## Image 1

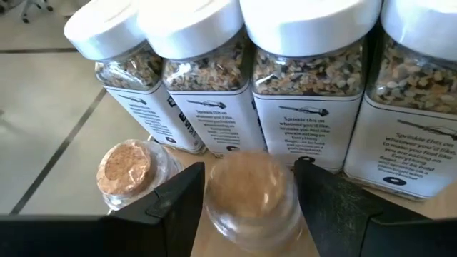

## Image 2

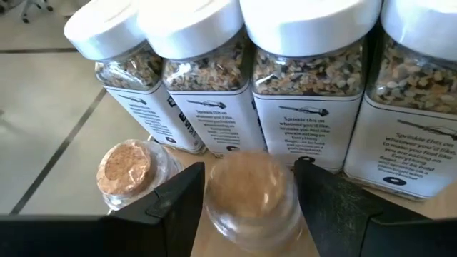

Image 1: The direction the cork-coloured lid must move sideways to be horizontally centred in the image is right.
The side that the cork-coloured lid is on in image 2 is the left.
